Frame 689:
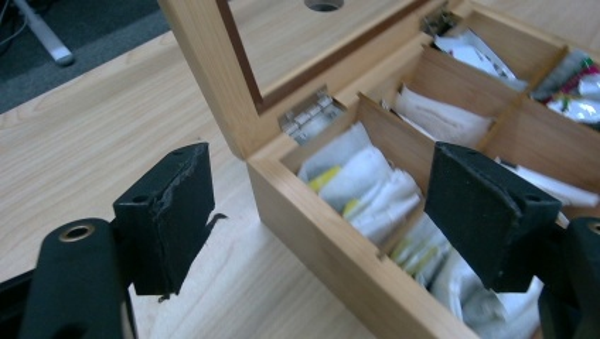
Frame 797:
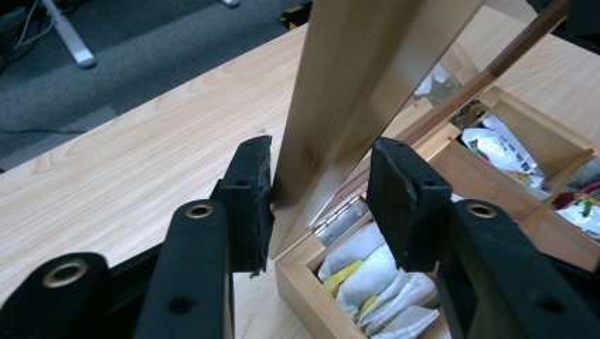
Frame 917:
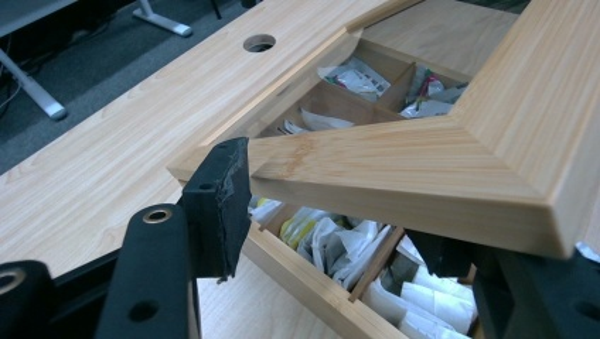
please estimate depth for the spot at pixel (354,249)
About 7.8 in.
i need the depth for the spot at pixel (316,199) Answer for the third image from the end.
About 5.8 in.
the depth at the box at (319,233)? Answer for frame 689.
About 5.7 in.
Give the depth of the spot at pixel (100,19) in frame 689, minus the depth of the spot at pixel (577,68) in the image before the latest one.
44.5 in.
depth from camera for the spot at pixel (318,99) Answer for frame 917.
About 11.6 in.
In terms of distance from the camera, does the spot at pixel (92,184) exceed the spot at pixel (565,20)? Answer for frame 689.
No.
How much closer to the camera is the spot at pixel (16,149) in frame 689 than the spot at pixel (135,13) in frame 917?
65.2 in.
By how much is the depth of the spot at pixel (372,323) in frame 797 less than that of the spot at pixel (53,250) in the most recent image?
4.2 in.
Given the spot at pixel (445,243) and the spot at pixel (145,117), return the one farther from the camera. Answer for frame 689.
The spot at pixel (145,117).
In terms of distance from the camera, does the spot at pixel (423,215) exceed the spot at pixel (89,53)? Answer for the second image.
No.
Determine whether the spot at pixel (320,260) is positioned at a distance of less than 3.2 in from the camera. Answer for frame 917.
No.
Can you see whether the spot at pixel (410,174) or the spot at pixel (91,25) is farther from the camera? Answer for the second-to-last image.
The spot at pixel (91,25).
